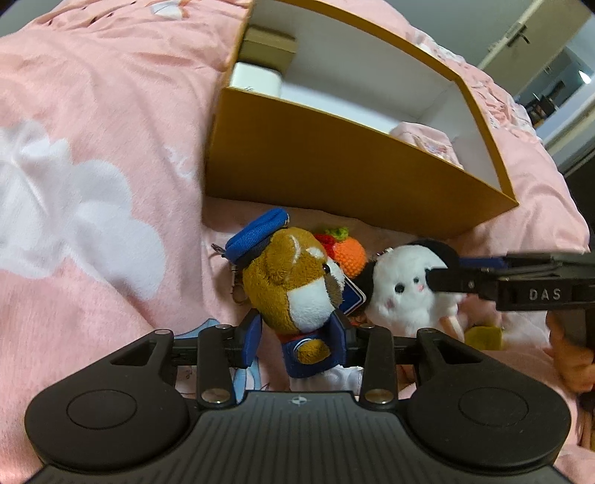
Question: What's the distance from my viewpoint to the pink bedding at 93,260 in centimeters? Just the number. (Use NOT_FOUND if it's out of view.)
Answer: 11.1

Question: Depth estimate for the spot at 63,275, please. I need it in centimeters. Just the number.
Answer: 9.3

